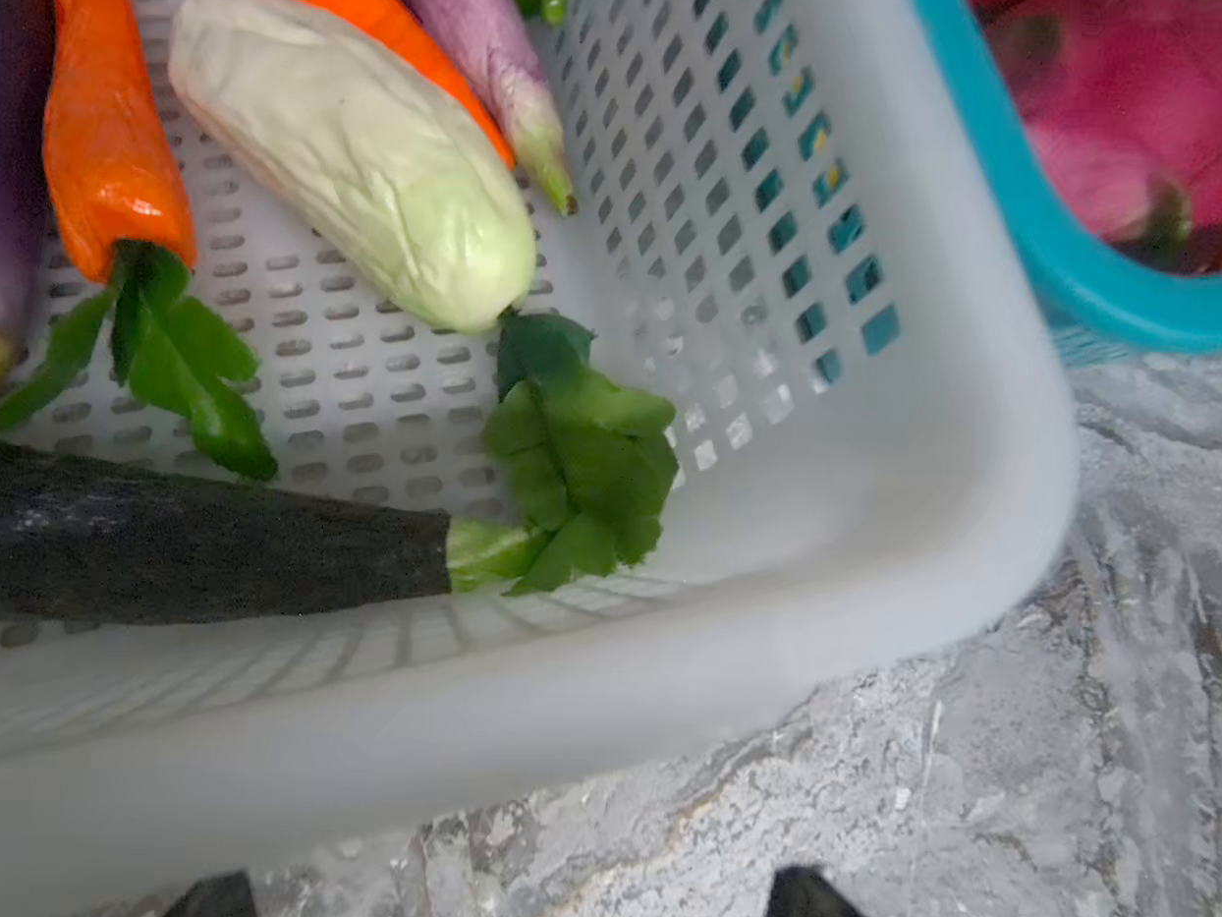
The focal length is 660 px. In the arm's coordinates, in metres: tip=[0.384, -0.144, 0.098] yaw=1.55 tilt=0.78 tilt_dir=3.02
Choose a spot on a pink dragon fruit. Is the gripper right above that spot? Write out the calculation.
Pink dragon fruit: at (1150, 74)
Spot straight below the gripper: (477, 843)
Error right in the image ≈ 0.154 m
Error up in the image ≈ 0.163 m
Image right, in the arm's axes = (cos(yaw), sin(yaw)) = (cos(1.55), sin(1.55)) = (0.021, 1.000)
Image up, in the arm's axes = (-sin(yaw), cos(yaw)) = (-1.000, 0.021)
Move = error right * image right + error up * image up = 0.154 * (0.021, 1.000) + 0.163 * (-1.000, 0.021) = (-0.160, 0.157) m
Goal = tip + move = (0.384, -0.144) + (-0.160, 0.157) = (0.224, 0.013) m
Length of the move = sqrt((-0.160)^2 + 0.157^2) = 0.224 m
Lined up (within 0.02 m)? 0.224 >= 0.02, so no
